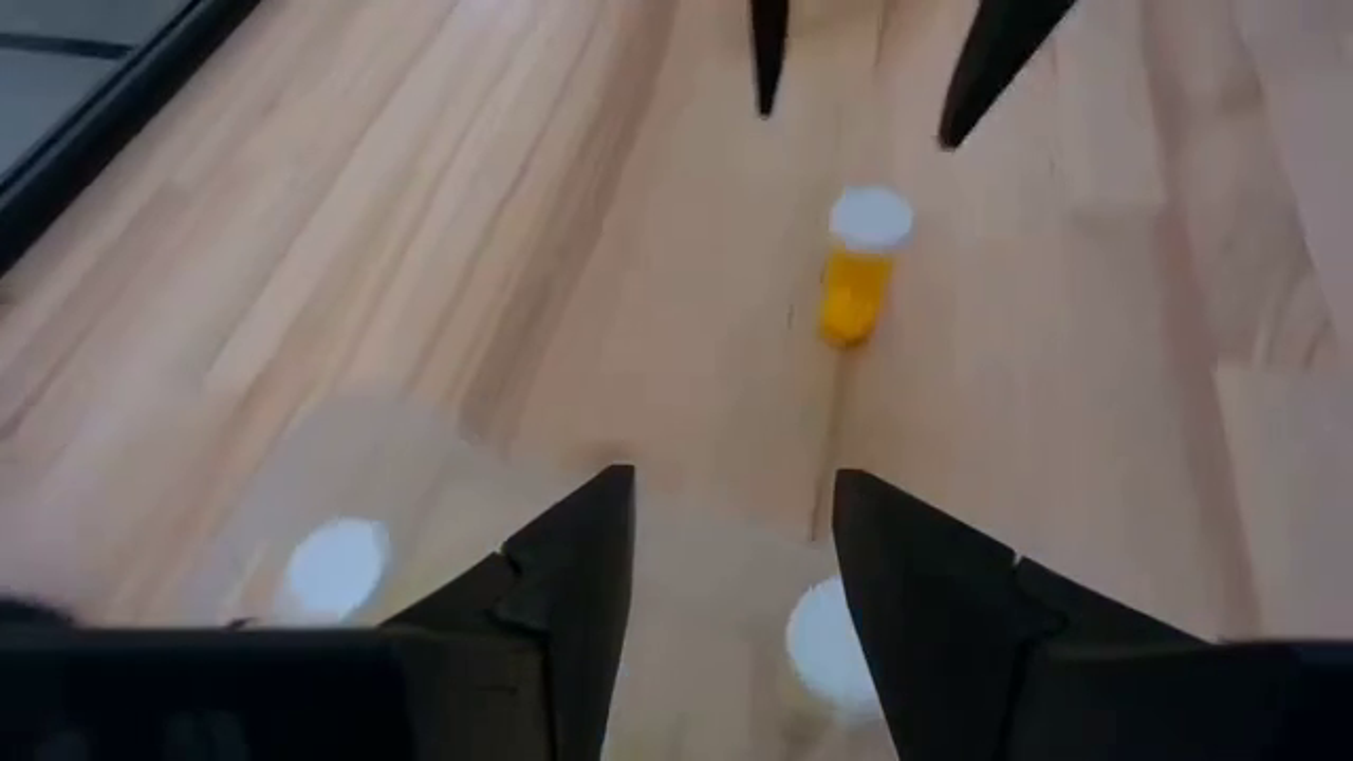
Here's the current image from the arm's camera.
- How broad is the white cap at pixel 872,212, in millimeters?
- 26 mm or so.
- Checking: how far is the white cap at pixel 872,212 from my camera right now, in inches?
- Looks like 8.8 in.
